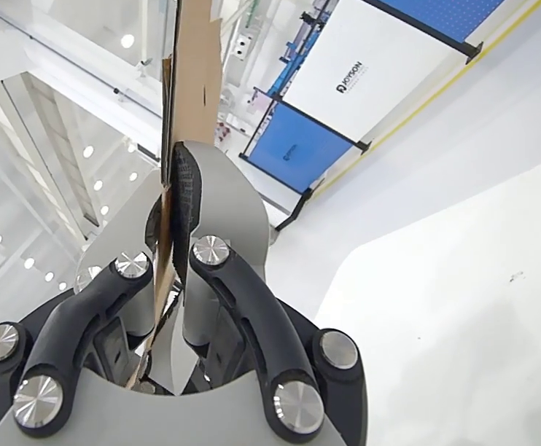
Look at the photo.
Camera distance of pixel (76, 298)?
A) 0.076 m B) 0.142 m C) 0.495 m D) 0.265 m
A
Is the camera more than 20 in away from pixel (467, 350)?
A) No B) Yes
A
